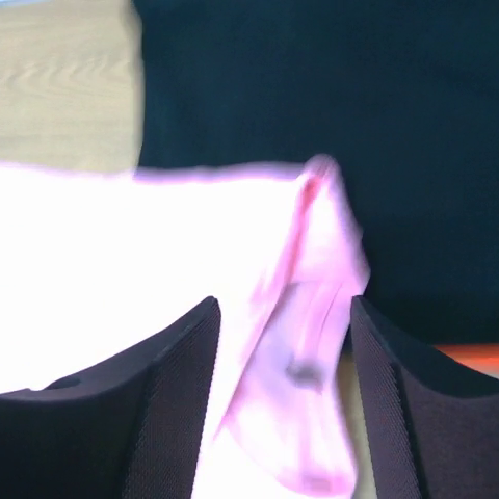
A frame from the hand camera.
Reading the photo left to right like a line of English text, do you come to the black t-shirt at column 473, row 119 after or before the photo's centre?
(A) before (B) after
(B) after
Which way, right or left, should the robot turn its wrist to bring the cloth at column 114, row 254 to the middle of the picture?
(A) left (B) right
(A) left
